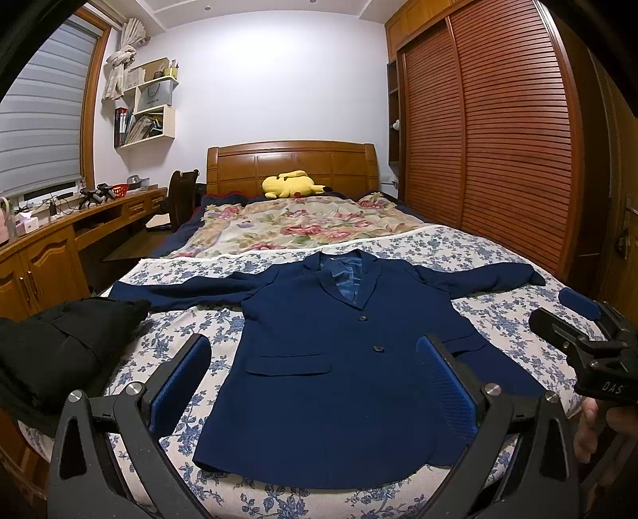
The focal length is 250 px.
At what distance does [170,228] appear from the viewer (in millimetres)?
1411

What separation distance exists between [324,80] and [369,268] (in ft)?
6.302

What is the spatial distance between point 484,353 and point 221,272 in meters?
0.699

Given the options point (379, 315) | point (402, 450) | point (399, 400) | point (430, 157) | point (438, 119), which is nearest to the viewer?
point (402, 450)

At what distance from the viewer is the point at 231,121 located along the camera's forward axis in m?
1.718

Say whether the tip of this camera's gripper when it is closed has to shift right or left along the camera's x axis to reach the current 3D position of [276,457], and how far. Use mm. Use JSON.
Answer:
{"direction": "left", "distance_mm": 39}

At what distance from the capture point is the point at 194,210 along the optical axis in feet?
5.085

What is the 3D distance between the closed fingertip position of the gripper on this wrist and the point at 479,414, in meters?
0.094

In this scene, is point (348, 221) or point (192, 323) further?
point (348, 221)

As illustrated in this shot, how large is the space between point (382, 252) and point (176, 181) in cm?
111.6

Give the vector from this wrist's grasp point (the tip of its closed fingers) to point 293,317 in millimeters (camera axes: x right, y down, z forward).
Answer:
(-38, 61, 341)

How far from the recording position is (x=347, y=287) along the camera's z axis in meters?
0.605

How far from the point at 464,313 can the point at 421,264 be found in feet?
0.897

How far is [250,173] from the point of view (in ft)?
5.962

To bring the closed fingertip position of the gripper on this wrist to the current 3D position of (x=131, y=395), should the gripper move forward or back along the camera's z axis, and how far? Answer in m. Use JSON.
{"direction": "back", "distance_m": 0.072}

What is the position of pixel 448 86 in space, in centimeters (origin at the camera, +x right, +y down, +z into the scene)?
(77.4, -103.4, 95.3)

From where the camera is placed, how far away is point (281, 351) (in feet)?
1.265

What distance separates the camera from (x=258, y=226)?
1245 mm

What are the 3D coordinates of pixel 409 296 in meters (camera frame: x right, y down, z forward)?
(0.224, 0.065, 0.541)

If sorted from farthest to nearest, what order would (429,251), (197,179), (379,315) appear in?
1. (197,179)
2. (429,251)
3. (379,315)

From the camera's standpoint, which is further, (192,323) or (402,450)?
(192,323)

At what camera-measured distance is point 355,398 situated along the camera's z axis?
288mm

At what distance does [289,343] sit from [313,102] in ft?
6.752

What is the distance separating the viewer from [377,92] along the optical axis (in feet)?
5.813

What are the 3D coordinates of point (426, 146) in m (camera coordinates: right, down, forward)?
(0.743, -0.801, 1.350)

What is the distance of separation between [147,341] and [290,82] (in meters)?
2.151
